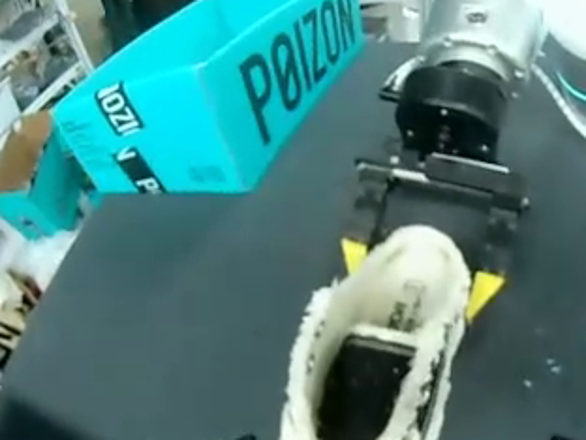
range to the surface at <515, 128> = 40.5cm.
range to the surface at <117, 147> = 45.7cm.
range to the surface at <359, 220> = 29.3cm.
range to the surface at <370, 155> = 42.4cm.
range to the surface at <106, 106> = 40.7cm.
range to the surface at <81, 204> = 165.5cm.
